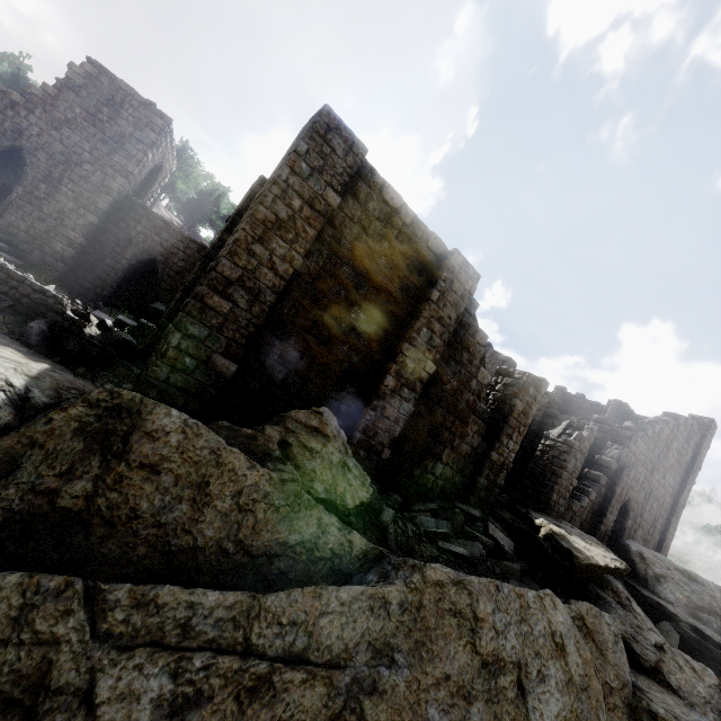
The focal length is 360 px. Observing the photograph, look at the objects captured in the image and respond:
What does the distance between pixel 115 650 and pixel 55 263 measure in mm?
20471

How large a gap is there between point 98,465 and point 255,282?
4.21 meters

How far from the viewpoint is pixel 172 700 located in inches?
143

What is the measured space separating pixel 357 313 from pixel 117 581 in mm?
6636

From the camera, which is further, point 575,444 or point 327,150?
point 575,444

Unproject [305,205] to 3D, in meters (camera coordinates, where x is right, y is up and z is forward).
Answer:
(-1.17, 3.31, 7.70)

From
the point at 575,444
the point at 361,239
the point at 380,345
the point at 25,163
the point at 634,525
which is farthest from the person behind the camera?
the point at 634,525

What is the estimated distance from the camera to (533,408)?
42.5ft

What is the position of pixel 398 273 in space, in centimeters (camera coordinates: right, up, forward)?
(98, 228, 940)

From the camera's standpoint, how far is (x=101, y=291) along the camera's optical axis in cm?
1966

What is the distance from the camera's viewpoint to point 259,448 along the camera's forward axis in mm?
5961

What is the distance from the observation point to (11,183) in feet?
67.3

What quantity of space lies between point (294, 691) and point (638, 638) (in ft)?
34.9

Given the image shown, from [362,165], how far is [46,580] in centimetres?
898

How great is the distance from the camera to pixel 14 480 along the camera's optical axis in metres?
4.26

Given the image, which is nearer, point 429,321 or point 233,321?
point 233,321

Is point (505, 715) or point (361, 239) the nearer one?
point (505, 715)

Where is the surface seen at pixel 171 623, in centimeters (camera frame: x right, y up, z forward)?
(-211, -294, 403)

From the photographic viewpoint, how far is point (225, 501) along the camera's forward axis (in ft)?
17.4

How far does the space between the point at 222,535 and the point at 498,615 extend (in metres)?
4.68

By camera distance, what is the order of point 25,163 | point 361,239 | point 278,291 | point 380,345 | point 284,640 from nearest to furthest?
point 284,640, point 278,291, point 361,239, point 380,345, point 25,163

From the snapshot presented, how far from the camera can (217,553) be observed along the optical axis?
200 inches

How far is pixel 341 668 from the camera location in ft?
15.2
